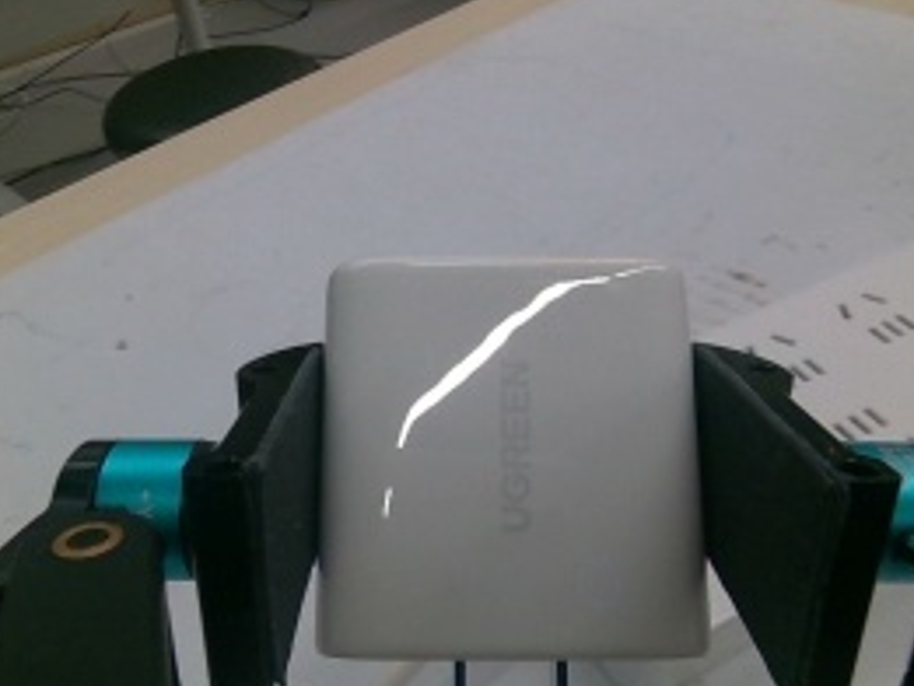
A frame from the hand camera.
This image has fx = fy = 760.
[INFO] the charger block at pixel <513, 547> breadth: 4.0 centimeters.
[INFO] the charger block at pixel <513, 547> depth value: 8.0 centimeters.
